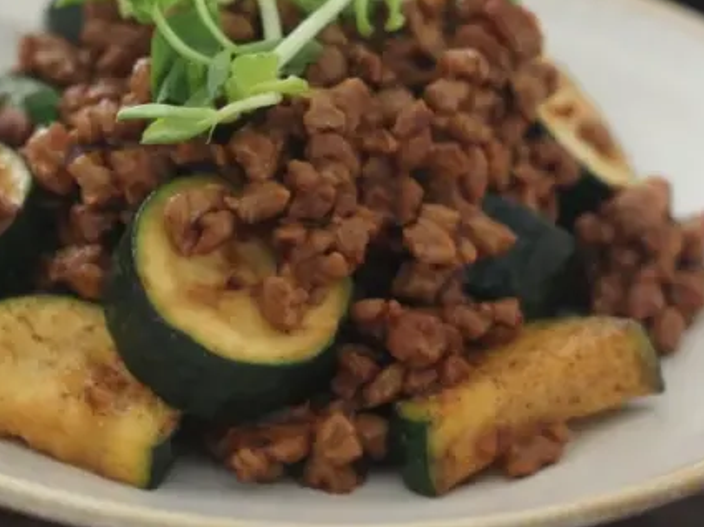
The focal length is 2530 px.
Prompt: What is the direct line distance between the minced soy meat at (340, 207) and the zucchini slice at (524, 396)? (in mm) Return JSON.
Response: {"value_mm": 44}

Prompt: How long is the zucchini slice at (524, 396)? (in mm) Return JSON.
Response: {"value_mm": 46}

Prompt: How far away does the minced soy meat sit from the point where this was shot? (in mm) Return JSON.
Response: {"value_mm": 428}

